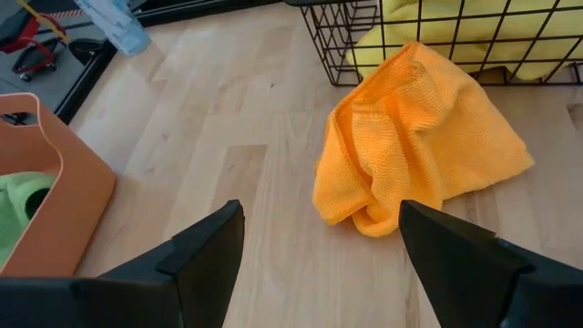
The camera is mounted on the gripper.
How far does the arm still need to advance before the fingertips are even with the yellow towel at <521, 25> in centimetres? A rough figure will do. around 17 cm
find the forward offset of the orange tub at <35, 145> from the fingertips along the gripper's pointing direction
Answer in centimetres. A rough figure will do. around 25 cm
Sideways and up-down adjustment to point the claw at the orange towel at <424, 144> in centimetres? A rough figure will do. right 8 cm and up 0 cm
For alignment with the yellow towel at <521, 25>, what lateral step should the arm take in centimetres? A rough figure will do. right 18 cm
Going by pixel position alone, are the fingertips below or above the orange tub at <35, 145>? below
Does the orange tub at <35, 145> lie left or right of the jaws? left
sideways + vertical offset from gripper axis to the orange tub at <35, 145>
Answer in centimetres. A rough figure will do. left 33 cm and down 4 cm
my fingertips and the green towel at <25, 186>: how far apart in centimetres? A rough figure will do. around 31 cm
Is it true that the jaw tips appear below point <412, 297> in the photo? no
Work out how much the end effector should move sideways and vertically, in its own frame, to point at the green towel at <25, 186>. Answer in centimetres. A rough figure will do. left 26 cm and down 6 cm
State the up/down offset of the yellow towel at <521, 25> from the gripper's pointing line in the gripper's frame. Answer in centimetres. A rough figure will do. up 8 cm
